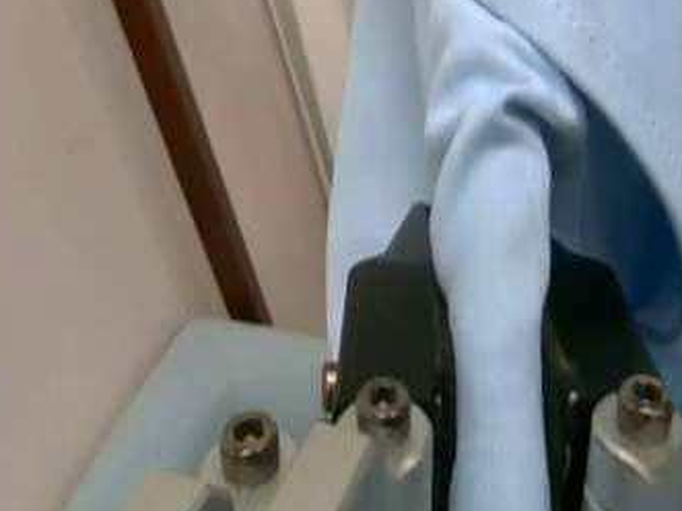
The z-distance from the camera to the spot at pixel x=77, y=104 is 708 millimeters.
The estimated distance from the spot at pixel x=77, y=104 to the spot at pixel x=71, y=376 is 209 millimeters.
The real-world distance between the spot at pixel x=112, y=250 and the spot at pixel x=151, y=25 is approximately 180 millimeters.
